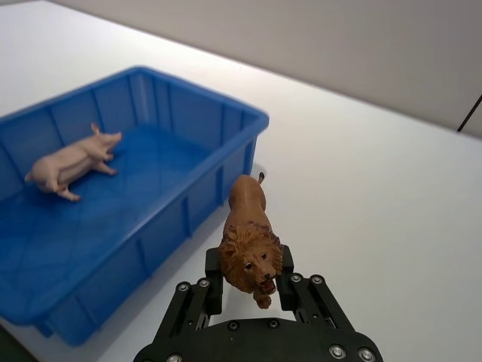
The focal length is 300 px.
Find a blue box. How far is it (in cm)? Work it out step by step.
Location: (252, 118)
Edges: (26, 109), (171, 253)
Apparent span = √((171 − 26)² + (253 − 109)²) = 204 px
Actual span ≈ 17.9 cm
Depth = focal length × actual span / apparent span = 300 × 17.9 / 204 = 26.3 cm
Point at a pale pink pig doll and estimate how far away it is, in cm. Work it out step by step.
Location: (71, 161)
Edges: (42, 190), (121, 138)
Apparent span = √((121 − 42)² + (190 − 138)²) = 95 px
Actual span ≈ 9.1 cm
Depth = focal length × actual span / apparent span = 300 × 9.1 / 95 = 28.7 cm
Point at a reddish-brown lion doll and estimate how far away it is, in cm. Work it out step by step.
Location: (248, 237)
Edges: (221, 242), (279, 242)
Apparent span = 279 − 221 = 58 px
Actual span ≈ 3.1 cm
Depth = focal length × actual span / apparent span = 300 × 3.1 / 58 = 16.0 cm
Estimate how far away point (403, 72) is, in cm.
42.9
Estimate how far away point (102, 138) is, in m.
0.30
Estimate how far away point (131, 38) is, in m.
0.60
